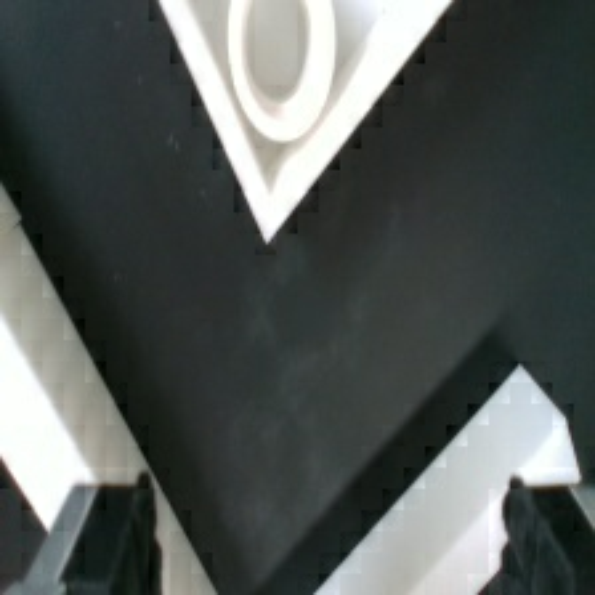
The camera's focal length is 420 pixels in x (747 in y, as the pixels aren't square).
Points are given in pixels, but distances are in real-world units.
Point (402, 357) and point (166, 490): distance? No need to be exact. 11 cm
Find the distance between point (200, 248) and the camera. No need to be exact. 16 cm
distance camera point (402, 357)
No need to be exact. 19 cm
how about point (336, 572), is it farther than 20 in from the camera no
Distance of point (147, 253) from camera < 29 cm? yes
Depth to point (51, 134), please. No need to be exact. 15 cm
